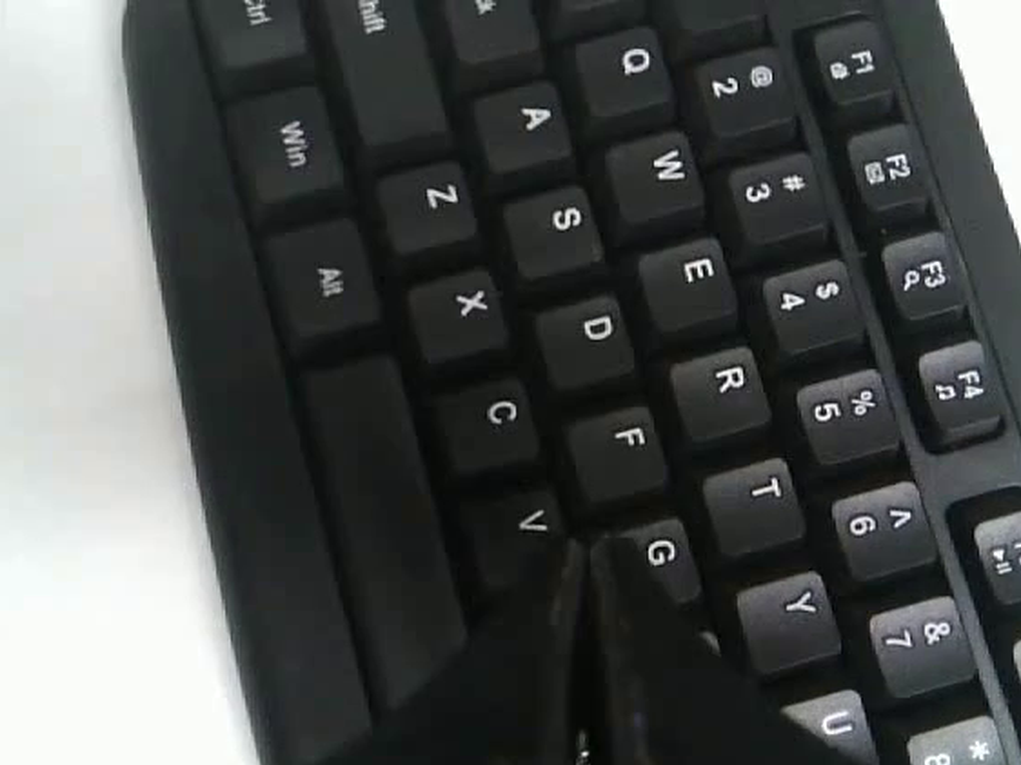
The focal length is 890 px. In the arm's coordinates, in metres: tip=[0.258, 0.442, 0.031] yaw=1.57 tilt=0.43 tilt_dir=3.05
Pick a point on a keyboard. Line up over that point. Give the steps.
Keyboard: at (525, 273)
Going straight down, the gripper lands at: (576, 620)
Gap right in the picture ~ -0.009 m
Gap up in the picture ~ 0.055 m
Picture right, in the arm's axes = (cos(yaw), sin(yaw)) = (cos(1.57), sin(1.57)) = (0.001, 1.000)
Picture up, in the arm's axes = (-sin(yaw), cos(yaw)) = (-1.000, 0.001)
Move = gap right * picture right + gap up * picture up = -0.009 * (0.001, 1.000) + 0.055 * (-1.000, 0.001) = (-0.055, -0.009) m
Target = tip + move = (0.258, 0.442) + (-0.055, -0.009) = (0.203, 0.433) m
Distance to move = sqrt((-0.055)**2 + (-0.009)**2) = 0.056 m
Already lined up (within 0.02 m)? 0.056 >= 0.02, so no
